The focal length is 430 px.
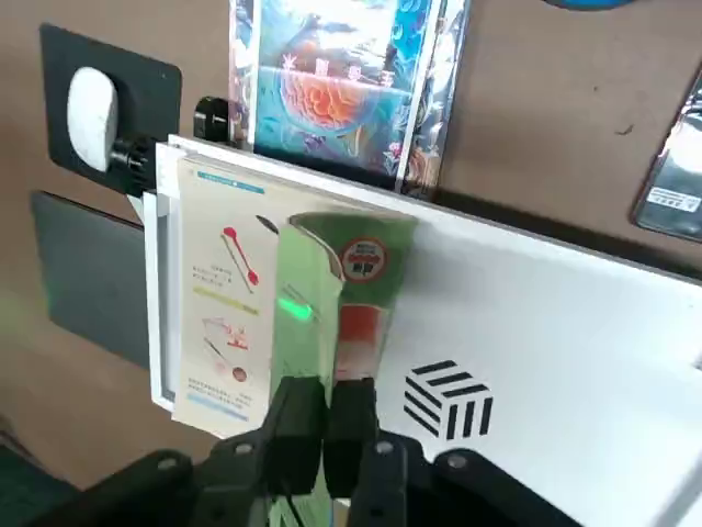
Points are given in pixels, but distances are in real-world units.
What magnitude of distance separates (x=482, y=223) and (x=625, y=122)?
15.0 cm

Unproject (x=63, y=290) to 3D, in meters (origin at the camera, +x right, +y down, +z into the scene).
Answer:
(-0.428, 0.033, 0.618)

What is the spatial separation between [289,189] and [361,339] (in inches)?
4.28

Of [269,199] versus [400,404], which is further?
[400,404]

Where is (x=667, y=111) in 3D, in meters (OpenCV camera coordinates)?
(0.213, -0.106, 0.286)

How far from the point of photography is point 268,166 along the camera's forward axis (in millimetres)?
288

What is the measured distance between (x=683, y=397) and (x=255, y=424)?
0.30 meters

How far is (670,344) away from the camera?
22.5cm

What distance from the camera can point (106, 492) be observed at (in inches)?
3.24

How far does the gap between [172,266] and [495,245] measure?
0.819 feet

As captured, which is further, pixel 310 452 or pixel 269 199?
pixel 269 199

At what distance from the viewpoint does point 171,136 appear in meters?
0.31

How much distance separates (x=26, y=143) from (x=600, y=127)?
66.4cm

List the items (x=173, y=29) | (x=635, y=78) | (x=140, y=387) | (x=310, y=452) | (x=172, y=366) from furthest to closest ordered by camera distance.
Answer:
(x=140, y=387) > (x=173, y=29) > (x=172, y=366) > (x=635, y=78) > (x=310, y=452)

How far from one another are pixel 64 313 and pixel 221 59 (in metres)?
0.47

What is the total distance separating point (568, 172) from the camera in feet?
1.05

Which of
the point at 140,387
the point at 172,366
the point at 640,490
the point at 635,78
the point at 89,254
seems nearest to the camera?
the point at 640,490

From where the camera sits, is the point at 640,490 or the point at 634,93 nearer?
the point at 640,490

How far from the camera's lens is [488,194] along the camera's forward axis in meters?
0.35

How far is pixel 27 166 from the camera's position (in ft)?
1.87

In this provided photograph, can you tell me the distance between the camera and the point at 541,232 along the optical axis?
0.34 meters

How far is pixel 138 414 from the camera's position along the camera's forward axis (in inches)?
25.65

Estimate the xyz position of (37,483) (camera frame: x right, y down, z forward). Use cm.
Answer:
(-63.0, 42.9, 83.9)
